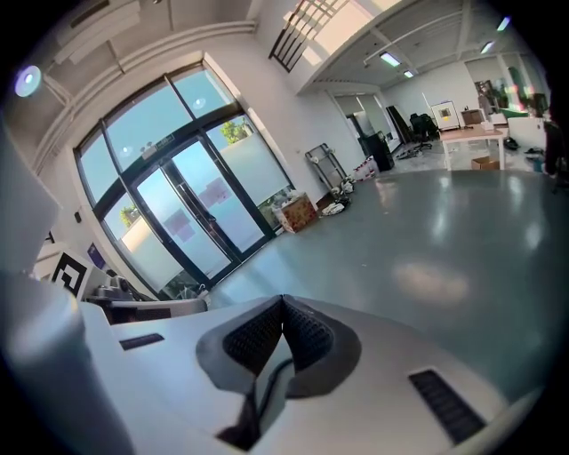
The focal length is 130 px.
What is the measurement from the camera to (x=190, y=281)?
2.137 meters

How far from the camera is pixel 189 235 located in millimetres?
2089

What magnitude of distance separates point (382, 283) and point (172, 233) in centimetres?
288.9

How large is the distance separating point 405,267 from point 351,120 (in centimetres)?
470.4

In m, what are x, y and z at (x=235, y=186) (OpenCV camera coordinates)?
(-0.867, -0.785, 2.295)

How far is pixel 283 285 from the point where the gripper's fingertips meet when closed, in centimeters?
138.0

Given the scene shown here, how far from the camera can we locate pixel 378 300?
705mm

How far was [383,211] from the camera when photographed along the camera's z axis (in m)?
1.413

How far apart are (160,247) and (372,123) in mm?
7212

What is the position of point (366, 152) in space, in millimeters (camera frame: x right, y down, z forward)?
(2439, -2244, 3218)

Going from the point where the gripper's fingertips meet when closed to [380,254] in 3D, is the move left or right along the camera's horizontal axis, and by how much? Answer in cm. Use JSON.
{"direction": "right", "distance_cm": 83.5}

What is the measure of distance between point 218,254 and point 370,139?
4672 mm

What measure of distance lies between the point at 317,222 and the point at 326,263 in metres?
1.030

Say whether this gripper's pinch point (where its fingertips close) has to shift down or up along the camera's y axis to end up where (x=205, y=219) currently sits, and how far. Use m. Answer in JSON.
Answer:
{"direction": "up", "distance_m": 0.235}

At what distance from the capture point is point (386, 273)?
0.822 m

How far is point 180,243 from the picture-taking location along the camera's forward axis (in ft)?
6.637

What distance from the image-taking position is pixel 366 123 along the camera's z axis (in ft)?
11.733

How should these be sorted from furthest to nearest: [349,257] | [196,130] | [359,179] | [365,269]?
1. [359,179]
2. [196,130]
3. [349,257]
4. [365,269]

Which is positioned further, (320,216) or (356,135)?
(356,135)

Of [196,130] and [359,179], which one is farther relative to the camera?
[359,179]

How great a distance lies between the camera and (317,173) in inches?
103.88

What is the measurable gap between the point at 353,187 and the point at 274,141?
183.0 centimetres

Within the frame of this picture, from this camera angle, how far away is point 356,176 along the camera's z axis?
2888 mm

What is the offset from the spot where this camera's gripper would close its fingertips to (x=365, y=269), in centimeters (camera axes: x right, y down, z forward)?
(67.9, 27.5, 85.6)

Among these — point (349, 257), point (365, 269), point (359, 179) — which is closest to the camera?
point (365, 269)

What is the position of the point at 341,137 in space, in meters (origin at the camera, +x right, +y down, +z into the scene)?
(1.483, -2.322, 2.829)
